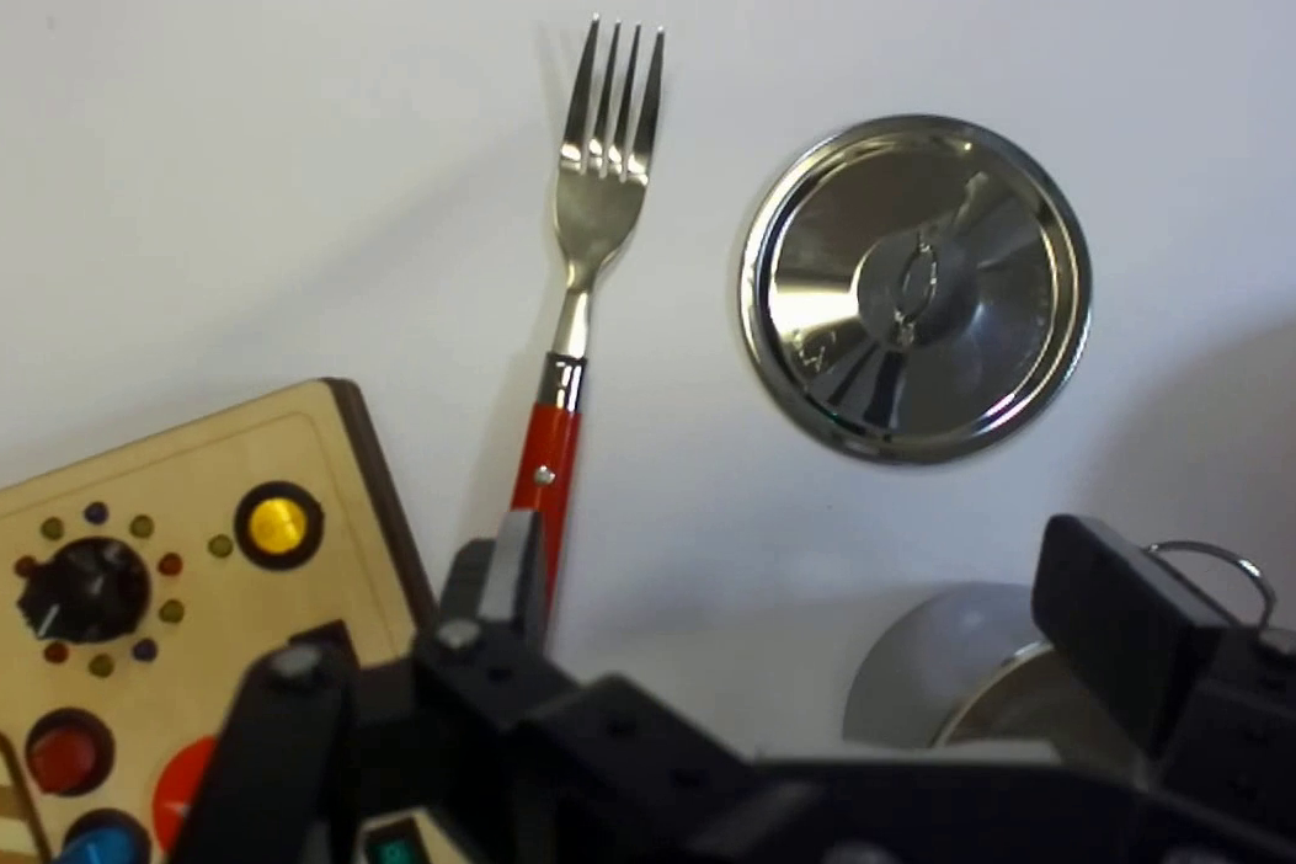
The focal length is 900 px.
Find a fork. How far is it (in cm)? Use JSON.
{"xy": [602, 164], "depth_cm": 26.4}
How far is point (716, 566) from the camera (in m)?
0.27
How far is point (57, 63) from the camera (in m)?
0.27
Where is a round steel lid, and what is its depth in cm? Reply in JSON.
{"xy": [915, 256], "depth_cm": 25.8}
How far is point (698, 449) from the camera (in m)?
0.27
